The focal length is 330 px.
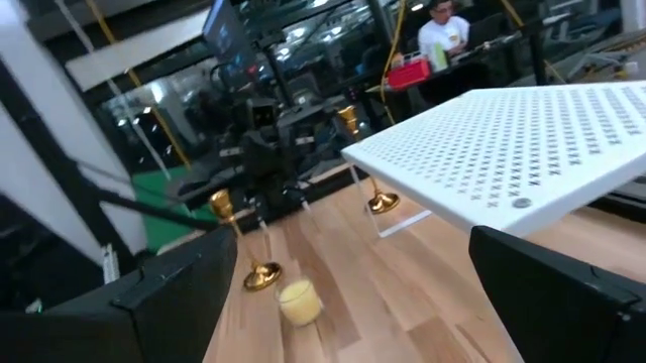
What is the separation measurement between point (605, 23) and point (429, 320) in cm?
382.7

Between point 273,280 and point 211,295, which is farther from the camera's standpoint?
point 273,280

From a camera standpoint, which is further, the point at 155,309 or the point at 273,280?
the point at 273,280

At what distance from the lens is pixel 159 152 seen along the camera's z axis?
11.349ft

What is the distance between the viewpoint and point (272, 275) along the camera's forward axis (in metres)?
0.53

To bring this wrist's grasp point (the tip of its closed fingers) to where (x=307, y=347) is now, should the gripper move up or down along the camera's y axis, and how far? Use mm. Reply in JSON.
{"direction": "down", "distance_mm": 167}

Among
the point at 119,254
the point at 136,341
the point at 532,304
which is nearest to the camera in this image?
the point at 136,341

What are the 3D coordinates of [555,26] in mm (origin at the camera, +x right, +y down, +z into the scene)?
(2066, -1420, 2924)

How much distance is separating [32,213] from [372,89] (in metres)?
2.89

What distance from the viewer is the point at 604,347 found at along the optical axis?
0.06 metres

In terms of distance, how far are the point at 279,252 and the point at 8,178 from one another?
2.60m

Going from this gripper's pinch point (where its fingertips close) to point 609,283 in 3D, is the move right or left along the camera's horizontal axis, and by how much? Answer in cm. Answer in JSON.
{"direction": "right", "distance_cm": 4.7}

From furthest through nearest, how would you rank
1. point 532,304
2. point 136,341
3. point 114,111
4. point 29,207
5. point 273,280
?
point 114,111 → point 29,207 → point 273,280 → point 532,304 → point 136,341

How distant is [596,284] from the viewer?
2.57 inches

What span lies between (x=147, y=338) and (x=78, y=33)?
3682 mm

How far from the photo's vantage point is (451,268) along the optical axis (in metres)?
0.40

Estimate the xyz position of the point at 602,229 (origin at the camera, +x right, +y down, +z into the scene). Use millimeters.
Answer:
(307, 52, 362)

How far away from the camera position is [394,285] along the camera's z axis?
0.41 meters

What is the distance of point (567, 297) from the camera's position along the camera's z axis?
0.227 feet

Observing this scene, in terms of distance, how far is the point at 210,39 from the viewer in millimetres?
1491

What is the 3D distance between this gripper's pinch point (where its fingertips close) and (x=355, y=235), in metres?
0.46

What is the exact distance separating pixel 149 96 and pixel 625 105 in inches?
149.80

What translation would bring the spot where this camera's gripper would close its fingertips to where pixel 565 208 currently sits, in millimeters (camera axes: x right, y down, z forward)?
(126, -4, 76)

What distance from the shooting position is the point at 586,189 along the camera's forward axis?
185 millimetres

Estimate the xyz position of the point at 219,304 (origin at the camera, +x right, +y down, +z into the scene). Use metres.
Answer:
(-0.031, 0.034, 0.092)

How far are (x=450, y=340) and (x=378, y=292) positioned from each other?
0.11 meters

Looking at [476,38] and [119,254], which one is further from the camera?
[476,38]
